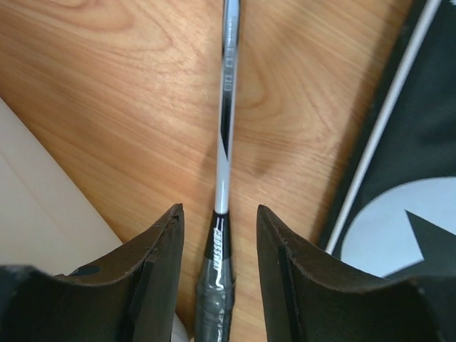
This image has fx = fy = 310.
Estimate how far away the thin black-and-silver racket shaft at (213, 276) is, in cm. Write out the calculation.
Actual span ~ 2.1 cm
Edges: (199, 276), (234, 278)
Apparent span = sqrt((234 - 199)**2 + (278 - 276)**2) = 35 px
Distance from the camera = focal length * actual span / apparent span = 310 * 2.1 / 35 = 18.6 cm
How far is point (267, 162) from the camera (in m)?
0.161
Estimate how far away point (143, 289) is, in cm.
6.9
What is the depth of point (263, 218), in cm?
12.5
